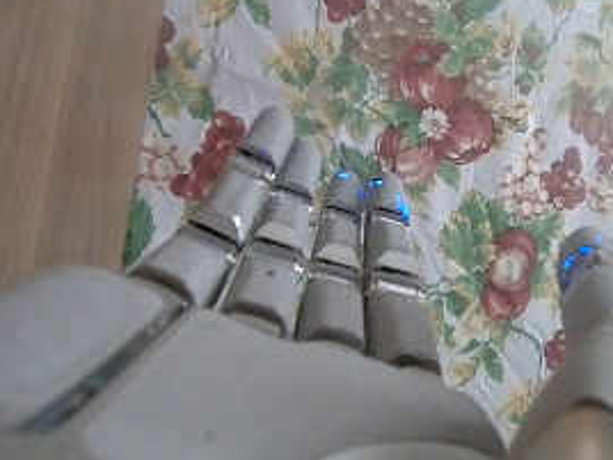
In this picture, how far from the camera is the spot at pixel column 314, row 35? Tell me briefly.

About 501 millimeters from the camera.

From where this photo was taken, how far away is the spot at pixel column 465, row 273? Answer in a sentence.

It's about 525 millimeters away.

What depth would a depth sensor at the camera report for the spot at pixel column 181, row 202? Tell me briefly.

Maybe 516 millimeters.

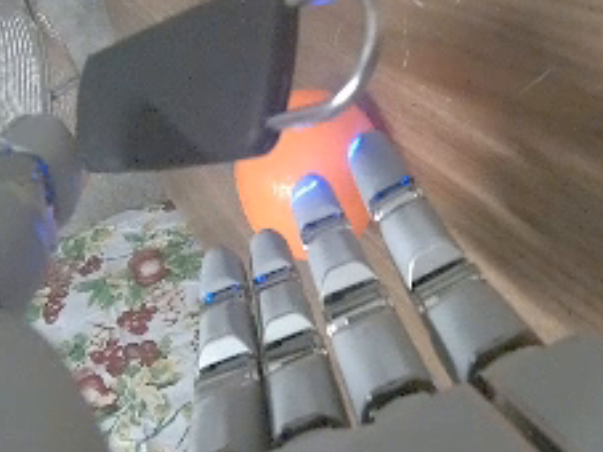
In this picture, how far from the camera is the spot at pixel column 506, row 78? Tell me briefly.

About 209 millimeters from the camera.

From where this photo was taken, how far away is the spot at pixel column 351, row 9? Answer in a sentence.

It's about 287 millimeters away.

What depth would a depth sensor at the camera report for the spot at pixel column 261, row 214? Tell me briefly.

Maybe 278 millimeters.

